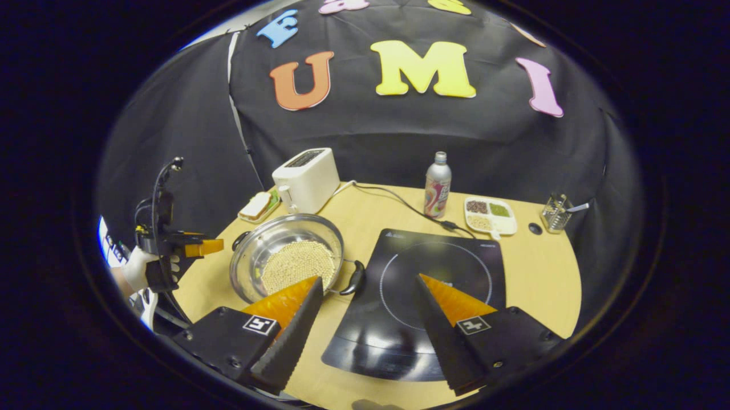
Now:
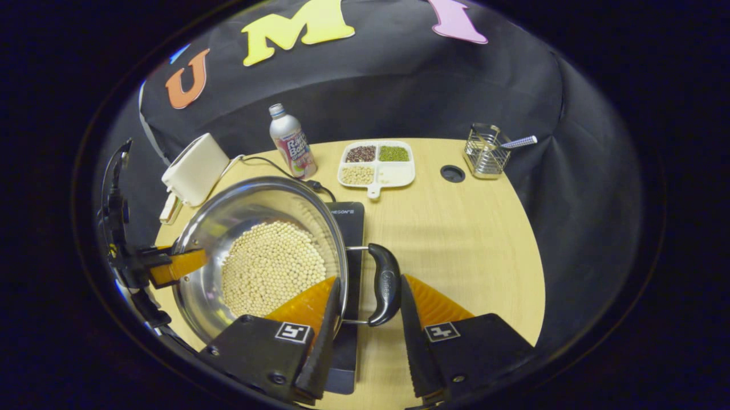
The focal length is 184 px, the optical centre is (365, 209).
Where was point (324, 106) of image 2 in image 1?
hidden
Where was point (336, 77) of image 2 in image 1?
[460, 137]
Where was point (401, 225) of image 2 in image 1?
[511, 259]
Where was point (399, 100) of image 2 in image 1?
[499, 166]
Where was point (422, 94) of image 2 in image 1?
[514, 163]
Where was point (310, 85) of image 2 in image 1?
[438, 138]
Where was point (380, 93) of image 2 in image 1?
[488, 158]
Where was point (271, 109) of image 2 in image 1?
[438, 157]
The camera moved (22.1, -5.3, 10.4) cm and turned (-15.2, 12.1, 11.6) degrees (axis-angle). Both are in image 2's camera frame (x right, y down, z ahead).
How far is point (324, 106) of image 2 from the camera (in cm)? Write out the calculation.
Match in image 1: hidden, so can't triangulate
Depth ≈ 45.1 cm
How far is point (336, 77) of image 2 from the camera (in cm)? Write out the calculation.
Match in image 1: (460, 137)
Lens distortion: too large to triangulate
Depth ≈ 37.0 cm
